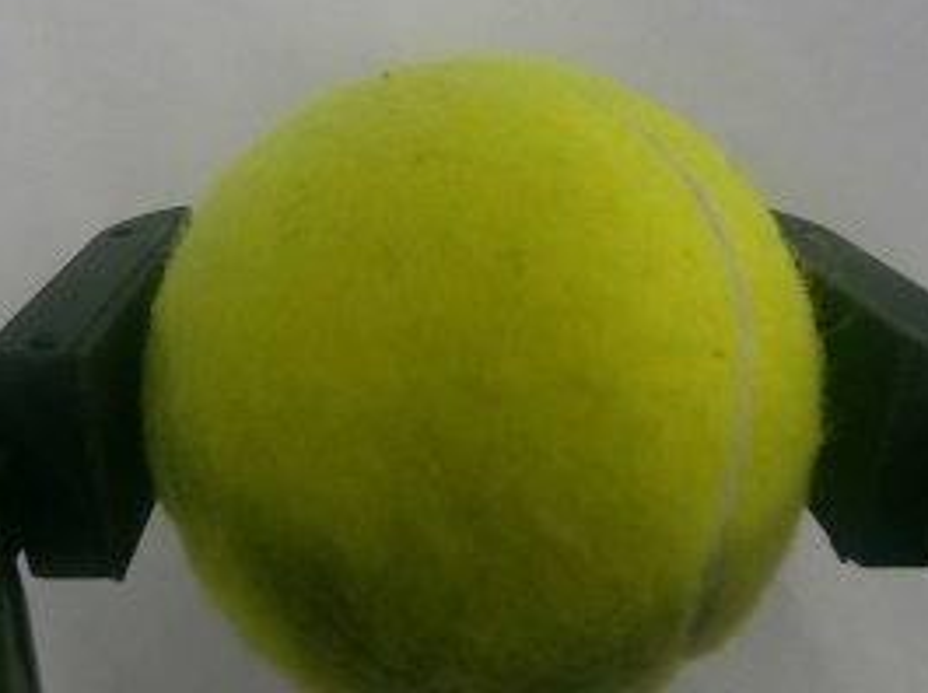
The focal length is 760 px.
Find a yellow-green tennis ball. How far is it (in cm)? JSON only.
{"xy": [481, 376], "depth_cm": 6.1}
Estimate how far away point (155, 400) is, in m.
0.076
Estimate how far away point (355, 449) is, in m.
0.062
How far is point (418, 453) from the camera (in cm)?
6.1
